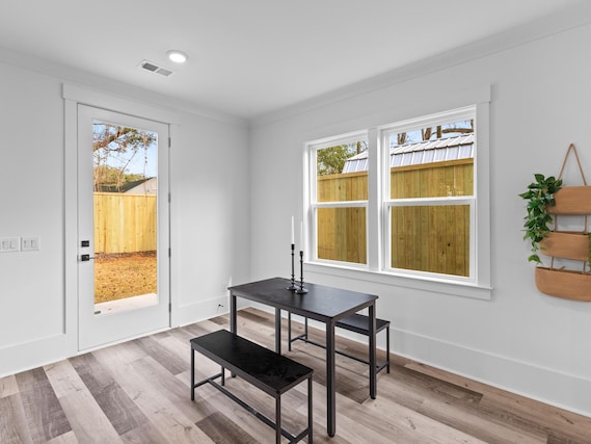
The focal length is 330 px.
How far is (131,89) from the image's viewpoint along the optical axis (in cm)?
326

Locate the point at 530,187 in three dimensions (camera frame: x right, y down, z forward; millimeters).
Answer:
(1559, -228, 2163)

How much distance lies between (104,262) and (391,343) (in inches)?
110

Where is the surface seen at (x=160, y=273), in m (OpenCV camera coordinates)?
(-1.46, 0.56, 3.56)

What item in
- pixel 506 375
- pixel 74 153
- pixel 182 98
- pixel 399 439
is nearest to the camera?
pixel 399 439

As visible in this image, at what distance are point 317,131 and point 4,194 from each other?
2.83m

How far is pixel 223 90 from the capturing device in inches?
134

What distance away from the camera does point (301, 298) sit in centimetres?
233

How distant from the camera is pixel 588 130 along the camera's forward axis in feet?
6.76

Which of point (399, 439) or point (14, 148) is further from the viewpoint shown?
point (14, 148)

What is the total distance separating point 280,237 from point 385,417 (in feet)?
7.85

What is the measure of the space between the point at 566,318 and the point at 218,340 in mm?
2358

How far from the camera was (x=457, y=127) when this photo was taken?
108 inches

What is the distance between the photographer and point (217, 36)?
2.38m

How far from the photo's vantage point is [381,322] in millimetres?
2643

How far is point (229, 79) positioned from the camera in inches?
123

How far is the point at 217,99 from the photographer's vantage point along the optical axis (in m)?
3.63

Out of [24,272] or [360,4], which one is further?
[24,272]

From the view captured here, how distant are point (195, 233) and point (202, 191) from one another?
50 cm

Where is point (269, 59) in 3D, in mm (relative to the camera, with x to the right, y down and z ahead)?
(-216, -1351, 2732)

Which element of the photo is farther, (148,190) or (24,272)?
(148,190)

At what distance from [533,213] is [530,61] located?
107 centimetres

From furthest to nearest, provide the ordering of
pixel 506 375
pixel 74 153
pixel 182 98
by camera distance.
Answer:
pixel 182 98, pixel 74 153, pixel 506 375
